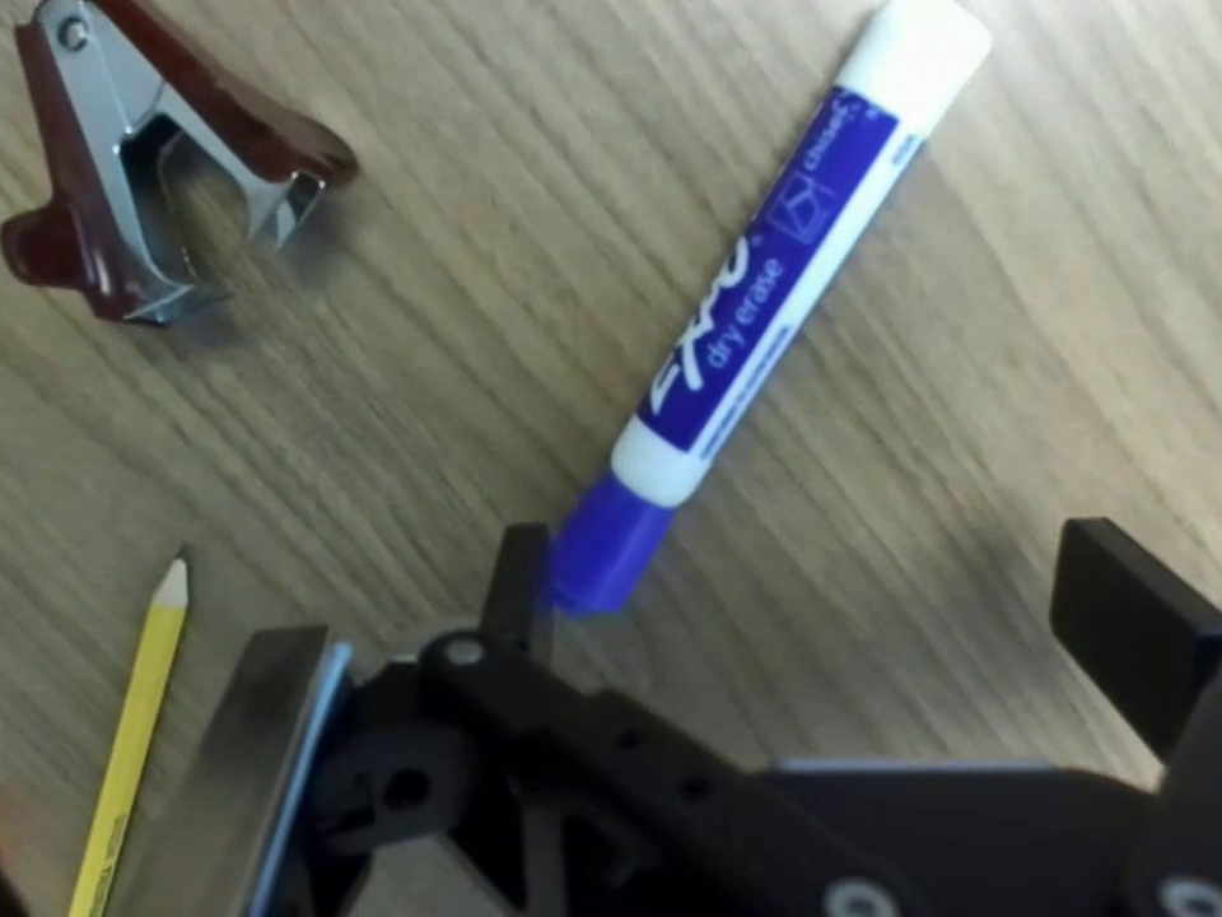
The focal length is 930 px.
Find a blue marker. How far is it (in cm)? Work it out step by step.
Position in the image: (927, 42)
Edge pixels: (715, 278), (796, 331)
Span in the image = √((796 - 715)² + (331 - 278)²) = 97 px
Physical span ≈ 1.7 cm
Depth = focal length · physical span / span in the image = 930 · 1.7 / 97 = 16.3 cm
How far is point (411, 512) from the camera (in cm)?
19.6
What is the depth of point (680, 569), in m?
0.195
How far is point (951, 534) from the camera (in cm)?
18.9
